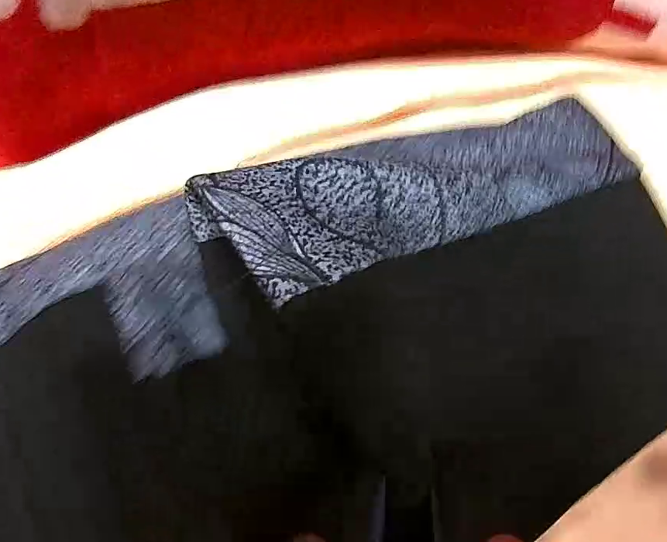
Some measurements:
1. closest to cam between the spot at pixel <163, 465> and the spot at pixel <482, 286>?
The spot at pixel <163, 465>
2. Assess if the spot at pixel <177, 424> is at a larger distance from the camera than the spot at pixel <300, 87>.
No
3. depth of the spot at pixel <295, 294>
17.6 cm
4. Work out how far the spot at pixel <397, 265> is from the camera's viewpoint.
18.8 cm
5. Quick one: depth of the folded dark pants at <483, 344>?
18.1 cm
